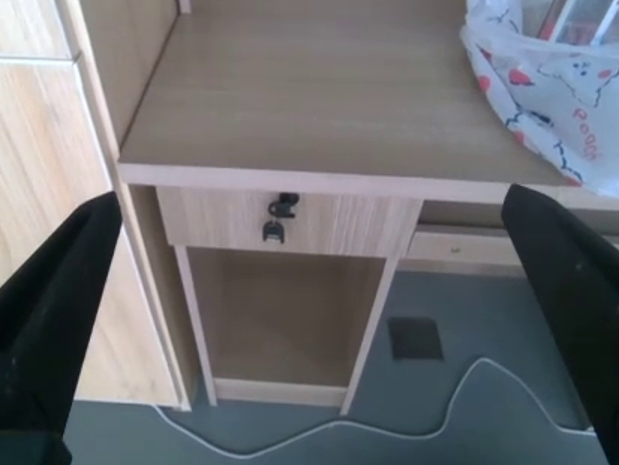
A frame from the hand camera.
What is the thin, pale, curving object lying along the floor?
A cable
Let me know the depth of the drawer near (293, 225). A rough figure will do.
0.56 m
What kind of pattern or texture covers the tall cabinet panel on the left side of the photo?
Wood grain
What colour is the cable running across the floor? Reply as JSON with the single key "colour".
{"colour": "white"}
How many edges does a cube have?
Twelve
